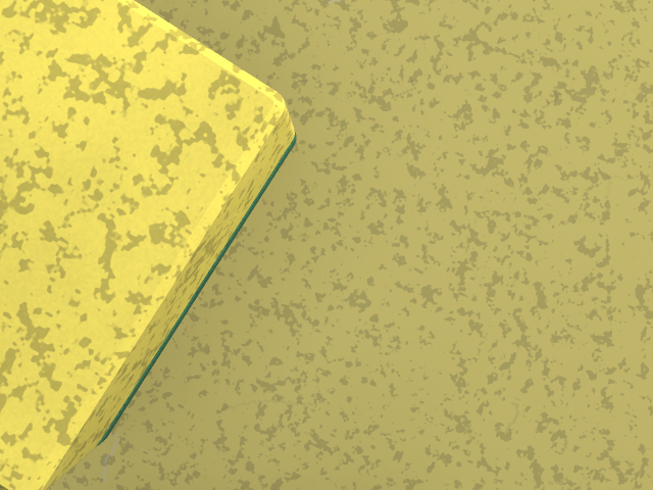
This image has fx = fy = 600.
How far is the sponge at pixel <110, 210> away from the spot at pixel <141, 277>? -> about 1.4 centimeters
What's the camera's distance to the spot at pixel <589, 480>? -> about 15.5 centimeters
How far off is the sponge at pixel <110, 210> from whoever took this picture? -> about 11.8 centimeters
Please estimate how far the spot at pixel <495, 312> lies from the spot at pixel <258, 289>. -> about 6.1 centimeters
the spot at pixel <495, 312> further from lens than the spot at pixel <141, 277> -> yes
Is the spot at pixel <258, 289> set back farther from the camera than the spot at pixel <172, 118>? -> yes
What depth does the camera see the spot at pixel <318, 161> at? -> about 15.6 centimeters
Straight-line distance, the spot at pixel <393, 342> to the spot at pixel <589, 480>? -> about 6.1 centimeters
